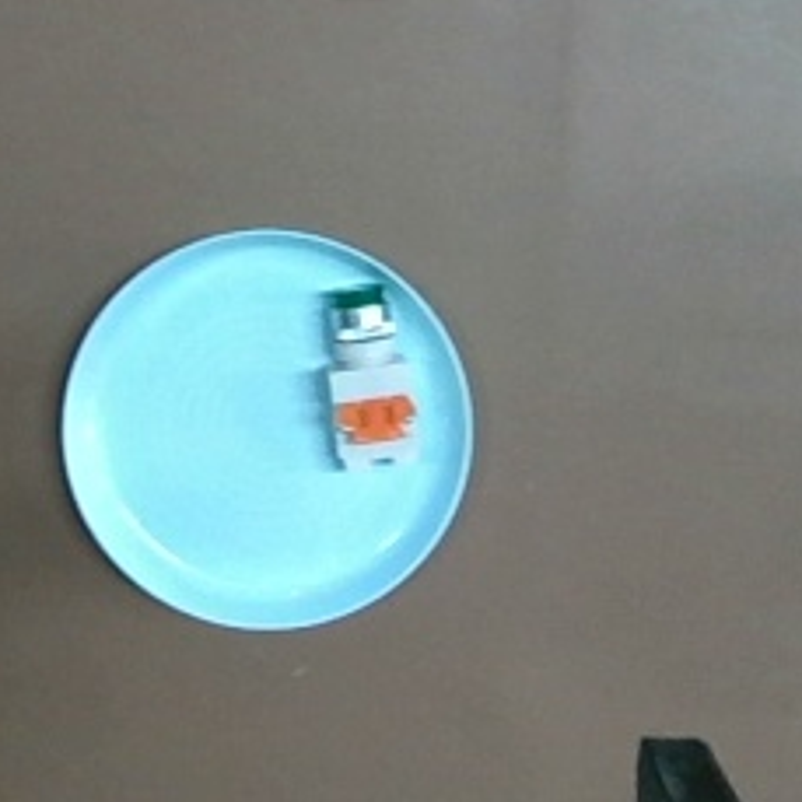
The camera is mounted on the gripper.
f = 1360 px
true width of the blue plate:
7.3 inches
